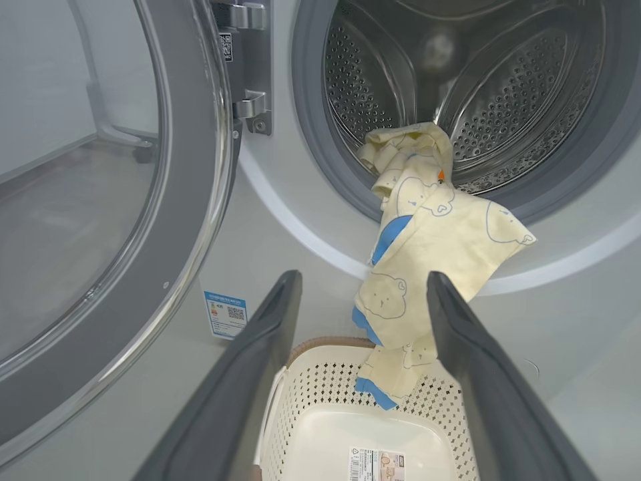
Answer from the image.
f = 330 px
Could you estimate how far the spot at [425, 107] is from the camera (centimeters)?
61.9cm
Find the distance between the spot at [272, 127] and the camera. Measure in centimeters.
35.0cm
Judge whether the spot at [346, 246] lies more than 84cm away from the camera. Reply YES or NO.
NO
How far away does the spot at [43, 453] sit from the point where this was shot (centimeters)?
47.9cm
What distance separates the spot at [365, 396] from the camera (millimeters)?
507mm
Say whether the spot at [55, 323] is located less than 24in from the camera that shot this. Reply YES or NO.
YES
